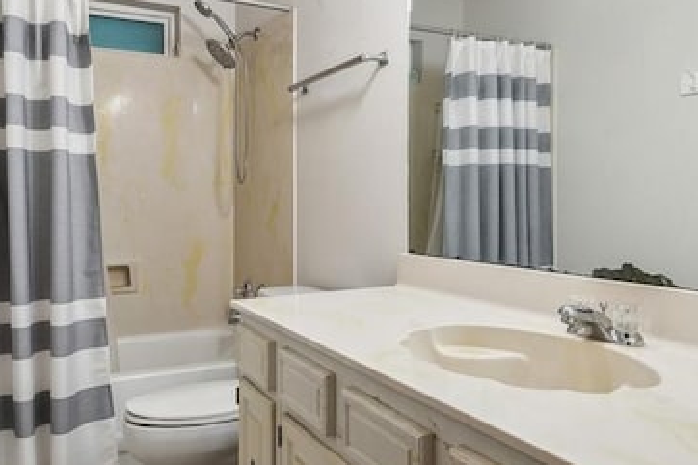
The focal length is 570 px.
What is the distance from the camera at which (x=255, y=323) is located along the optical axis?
137 centimetres

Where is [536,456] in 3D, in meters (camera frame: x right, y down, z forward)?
(0.20, 0.24, 0.62)

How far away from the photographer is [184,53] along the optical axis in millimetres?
3037

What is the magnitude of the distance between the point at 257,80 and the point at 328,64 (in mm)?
797

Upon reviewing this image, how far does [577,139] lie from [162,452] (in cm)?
149

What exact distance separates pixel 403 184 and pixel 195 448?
1.05 metres

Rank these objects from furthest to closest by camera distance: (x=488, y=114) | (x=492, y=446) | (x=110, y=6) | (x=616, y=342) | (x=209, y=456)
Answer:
1. (x=110, y=6)
2. (x=209, y=456)
3. (x=488, y=114)
4. (x=616, y=342)
5. (x=492, y=446)

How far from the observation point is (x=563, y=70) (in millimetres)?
1309

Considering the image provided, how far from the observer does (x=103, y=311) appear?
216 centimetres

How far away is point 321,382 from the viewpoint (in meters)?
1.06

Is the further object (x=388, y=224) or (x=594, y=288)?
(x=388, y=224)

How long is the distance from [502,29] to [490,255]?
578 mm

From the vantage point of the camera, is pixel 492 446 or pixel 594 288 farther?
pixel 594 288

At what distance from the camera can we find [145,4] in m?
2.96

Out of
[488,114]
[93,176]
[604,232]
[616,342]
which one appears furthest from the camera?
[93,176]

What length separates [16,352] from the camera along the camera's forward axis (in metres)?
1.99

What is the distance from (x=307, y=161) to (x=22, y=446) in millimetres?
1496

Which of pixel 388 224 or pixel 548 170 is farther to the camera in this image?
pixel 388 224

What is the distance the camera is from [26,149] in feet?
6.58

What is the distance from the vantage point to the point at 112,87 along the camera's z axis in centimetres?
287

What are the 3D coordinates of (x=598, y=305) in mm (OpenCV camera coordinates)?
(474, 138, 1097)

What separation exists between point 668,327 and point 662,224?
0.20 meters

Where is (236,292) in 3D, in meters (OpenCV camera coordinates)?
(-0.63, 0.33, 3.15)
